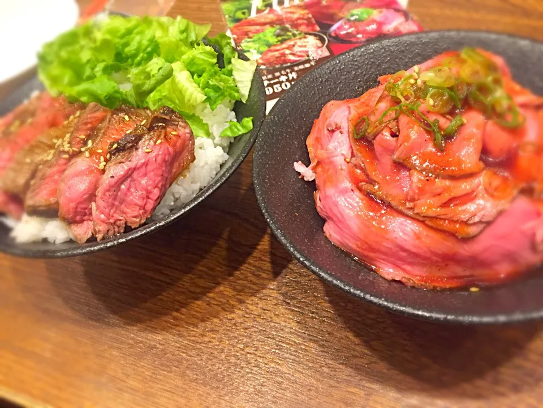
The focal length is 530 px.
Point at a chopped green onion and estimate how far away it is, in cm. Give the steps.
Location: (438, 77)
Opposite edges: (420, 75), (455, 79)
Apparent size = sqrt((455 - 420)**2 + (79 - 75)**2) = 35 px
Physical size ~ 1.7 cm
Distance from the camera = focal length * physical size / apparent size = 530 * 1.7 / 35 = 25.7 cm
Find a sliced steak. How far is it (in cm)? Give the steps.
Location: (92, 170)
Opposite edges: (67, 221), (125, 106)
Apparent size = sqrt((125 - 67)**2 + (221 - 106)**2) = 129 px
Physical size ~ 7.3 cm
Distance from the camera = focal length * physical size / apparent size = 530 * 7.3 / 129 = 30.0 cm
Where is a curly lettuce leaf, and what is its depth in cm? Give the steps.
Location: (145, 65)
Opposite edges: (39, 56), (251, 73)
Apparent size = sqrt((251 - 39)**2 + (73 - 56)**2) = 213 px
Physical size ~ 13.7 cm
Distance from the camera = focal length * physical size / apparent size = 530 * 13.7 / 213 = 34.1 cm
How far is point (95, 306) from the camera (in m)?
0.319
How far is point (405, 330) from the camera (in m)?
0.281
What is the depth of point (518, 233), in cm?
24.0
